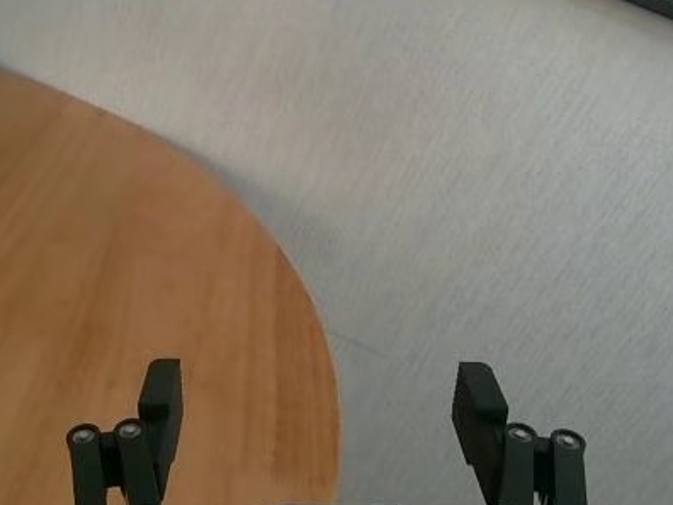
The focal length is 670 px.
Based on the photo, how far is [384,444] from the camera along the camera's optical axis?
2.222 feet

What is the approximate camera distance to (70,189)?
1.472 ft

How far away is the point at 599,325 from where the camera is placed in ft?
1.902

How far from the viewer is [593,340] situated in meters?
0.587

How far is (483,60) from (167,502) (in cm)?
37.3

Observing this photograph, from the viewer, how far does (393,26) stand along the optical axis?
49.8 centimetres

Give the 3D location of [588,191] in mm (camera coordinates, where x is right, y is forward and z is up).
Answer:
(193, 531, 48)

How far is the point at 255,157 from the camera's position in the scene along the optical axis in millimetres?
565

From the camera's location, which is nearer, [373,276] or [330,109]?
[330,109]

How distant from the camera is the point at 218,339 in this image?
384 mm

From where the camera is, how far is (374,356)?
63.4cm

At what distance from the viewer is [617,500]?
65.7 cm

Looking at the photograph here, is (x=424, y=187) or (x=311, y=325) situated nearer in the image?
(x=311, y=325)

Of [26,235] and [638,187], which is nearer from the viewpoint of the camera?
[26,235]

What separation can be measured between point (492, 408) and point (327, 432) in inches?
8.56

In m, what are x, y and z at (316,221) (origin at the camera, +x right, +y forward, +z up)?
(-0.018, 0.583, 0.027)

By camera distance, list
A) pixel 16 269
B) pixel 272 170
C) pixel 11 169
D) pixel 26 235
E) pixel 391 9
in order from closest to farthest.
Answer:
pixel 16 269, pixel 26 235, pixel 11 169, pixel 391 9, pixel 272 170

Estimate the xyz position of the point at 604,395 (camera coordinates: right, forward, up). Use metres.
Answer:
(0.229, 0.609, -0.122)

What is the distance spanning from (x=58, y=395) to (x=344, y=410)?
0.393 meters

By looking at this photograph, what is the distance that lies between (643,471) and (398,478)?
0.221 m

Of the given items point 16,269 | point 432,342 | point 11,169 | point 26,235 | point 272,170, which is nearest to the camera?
point 16,269

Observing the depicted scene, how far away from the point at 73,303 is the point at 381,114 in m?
0.283
